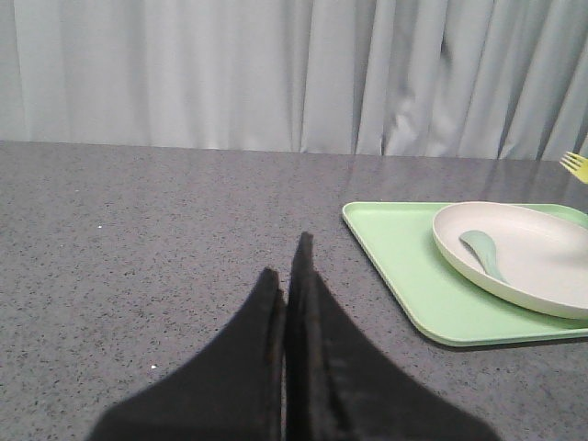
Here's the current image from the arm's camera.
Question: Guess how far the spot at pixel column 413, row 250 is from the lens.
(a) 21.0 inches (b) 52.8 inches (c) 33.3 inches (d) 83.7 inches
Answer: (a) 21.0 inches

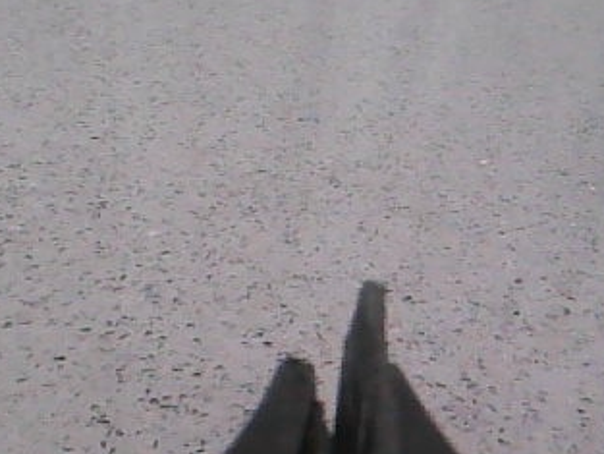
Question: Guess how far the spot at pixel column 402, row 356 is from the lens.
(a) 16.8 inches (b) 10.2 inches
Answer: (b) 10.2 inches

